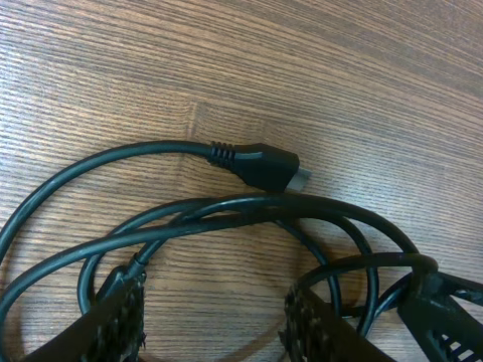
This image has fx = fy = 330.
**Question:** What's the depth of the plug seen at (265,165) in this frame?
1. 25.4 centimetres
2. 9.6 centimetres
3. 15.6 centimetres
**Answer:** 3

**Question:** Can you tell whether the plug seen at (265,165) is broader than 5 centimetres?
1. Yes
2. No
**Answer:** 2

